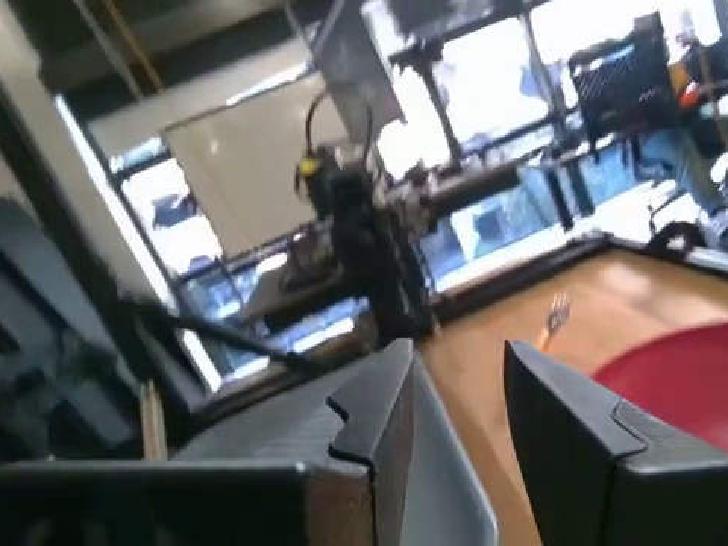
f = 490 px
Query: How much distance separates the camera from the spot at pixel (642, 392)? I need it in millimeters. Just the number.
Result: 391
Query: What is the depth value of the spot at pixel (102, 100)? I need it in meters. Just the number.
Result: 3.255
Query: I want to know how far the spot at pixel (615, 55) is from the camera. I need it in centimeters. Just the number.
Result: 228.8
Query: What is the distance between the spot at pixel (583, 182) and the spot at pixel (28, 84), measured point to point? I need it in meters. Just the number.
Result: 3.322
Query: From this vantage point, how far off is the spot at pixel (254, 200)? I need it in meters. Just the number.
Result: 3.173
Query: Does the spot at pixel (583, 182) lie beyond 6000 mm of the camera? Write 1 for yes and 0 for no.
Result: 0
